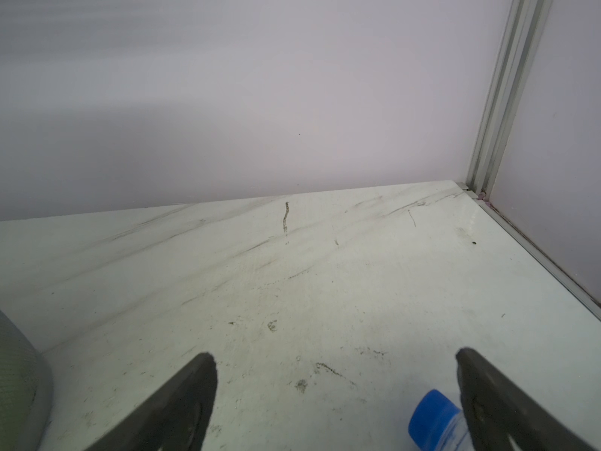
Depth aside, aligning with the blue-capped bottle needs a move of 59 millimetres to the right and 72 millimetres down.
From where the picture was taken, the blue-capped bottle is about 139 millimetres away.
